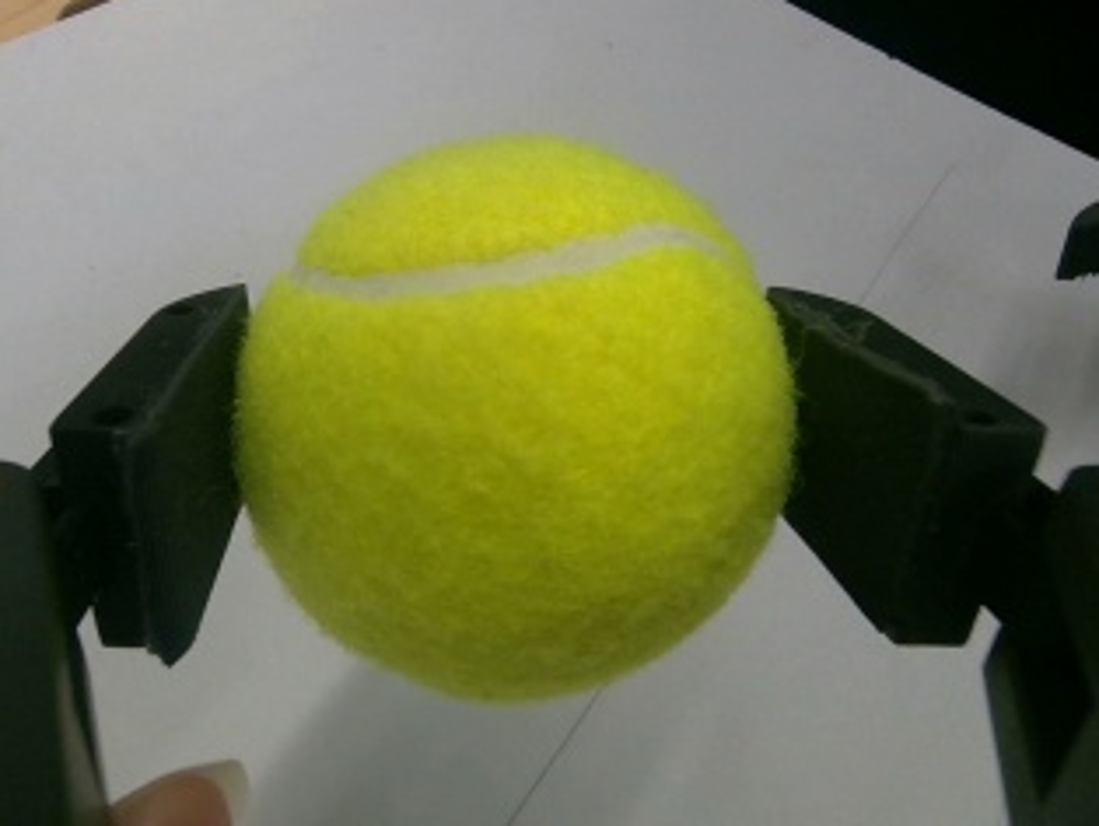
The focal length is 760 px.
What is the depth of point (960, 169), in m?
0.334
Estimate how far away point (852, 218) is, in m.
0.302
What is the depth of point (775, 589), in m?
0.207
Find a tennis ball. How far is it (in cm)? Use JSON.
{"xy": [516, 414], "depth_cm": 7.5}
